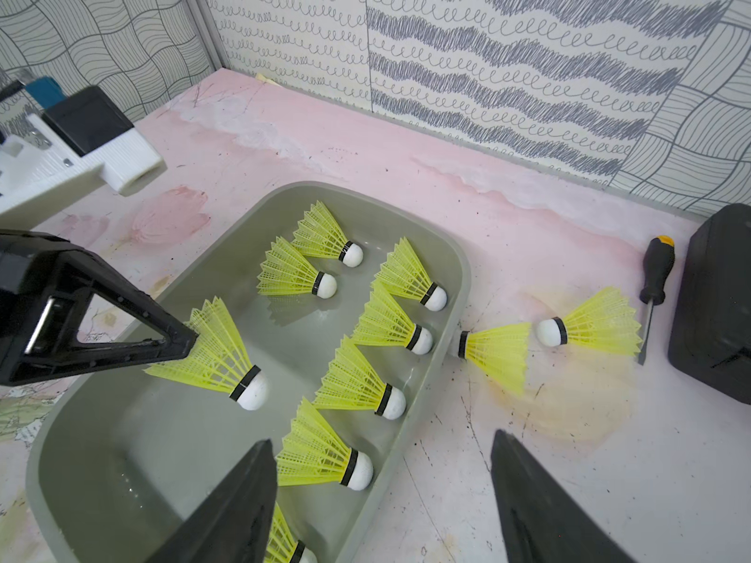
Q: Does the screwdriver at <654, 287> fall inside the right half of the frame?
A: Yes
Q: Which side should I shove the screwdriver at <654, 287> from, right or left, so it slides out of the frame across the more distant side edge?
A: Right
